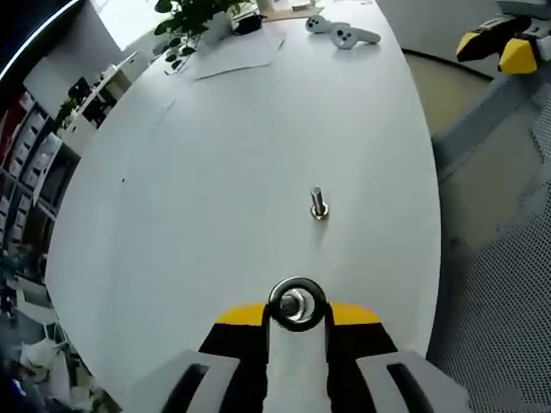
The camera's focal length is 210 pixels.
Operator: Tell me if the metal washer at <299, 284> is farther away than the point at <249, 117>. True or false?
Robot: False.
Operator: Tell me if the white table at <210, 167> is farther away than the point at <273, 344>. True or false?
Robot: True.
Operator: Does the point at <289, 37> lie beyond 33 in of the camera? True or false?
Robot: False.
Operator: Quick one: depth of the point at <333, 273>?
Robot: 21.4 cm.
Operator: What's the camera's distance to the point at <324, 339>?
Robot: 18.7 cm.
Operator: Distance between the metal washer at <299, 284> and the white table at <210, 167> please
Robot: 25.2 cm.
